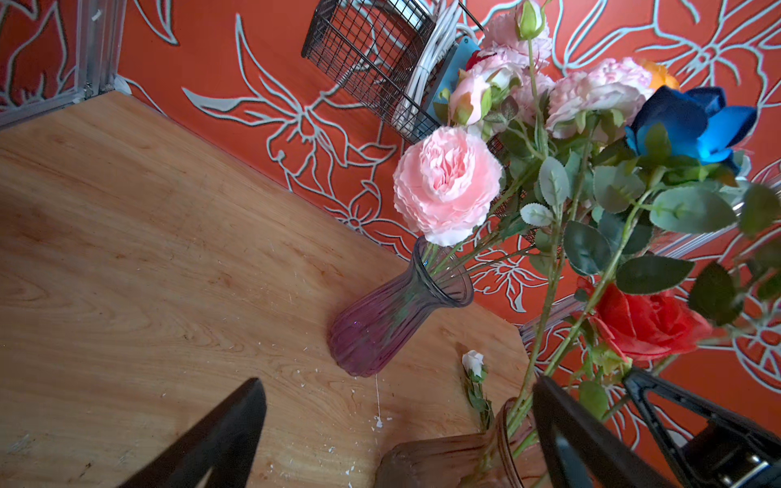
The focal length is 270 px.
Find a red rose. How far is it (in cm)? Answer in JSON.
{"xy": [649, 326], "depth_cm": 18.2}
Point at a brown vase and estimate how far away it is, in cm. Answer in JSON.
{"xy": [470, 460], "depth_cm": 27.8}
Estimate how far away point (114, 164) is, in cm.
38.6
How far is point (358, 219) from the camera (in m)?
0.67
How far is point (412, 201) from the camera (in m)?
0.19
